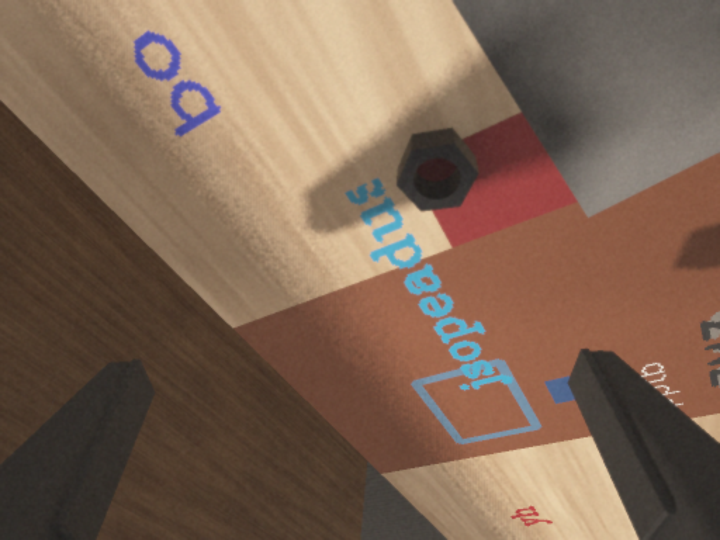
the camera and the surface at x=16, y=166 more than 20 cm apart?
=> yes
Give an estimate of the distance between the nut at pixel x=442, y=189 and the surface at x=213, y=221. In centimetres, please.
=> About 6.3 cm apart.
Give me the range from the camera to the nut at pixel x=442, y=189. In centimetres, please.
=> 11.2 cm.
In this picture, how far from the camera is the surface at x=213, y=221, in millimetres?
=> The depth is 130 mm.
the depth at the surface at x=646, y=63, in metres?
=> 0.094 m, roughly.
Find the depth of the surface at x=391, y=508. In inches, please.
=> 83.9 in, roughly.
